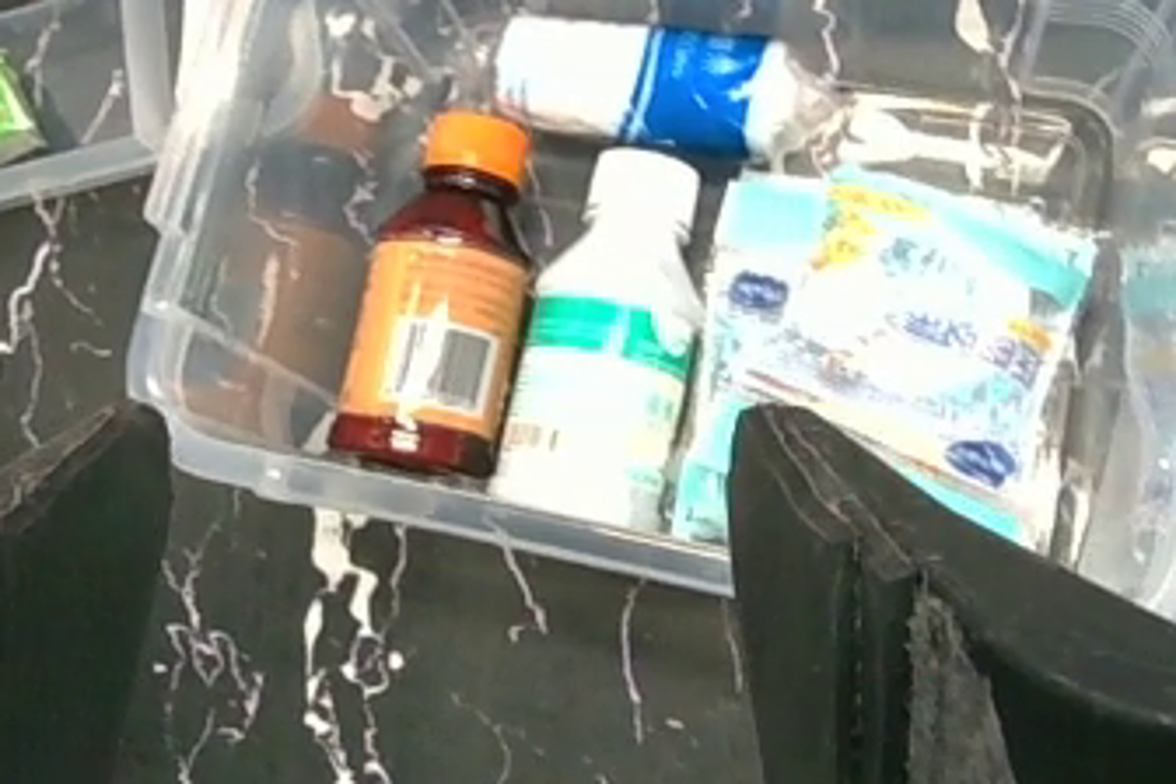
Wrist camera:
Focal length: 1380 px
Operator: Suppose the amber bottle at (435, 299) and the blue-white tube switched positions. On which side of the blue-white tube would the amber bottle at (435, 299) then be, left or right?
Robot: right
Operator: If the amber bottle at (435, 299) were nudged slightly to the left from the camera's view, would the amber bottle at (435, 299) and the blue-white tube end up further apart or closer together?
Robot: further apart
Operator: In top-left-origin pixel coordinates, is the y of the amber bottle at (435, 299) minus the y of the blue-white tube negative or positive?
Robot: positive
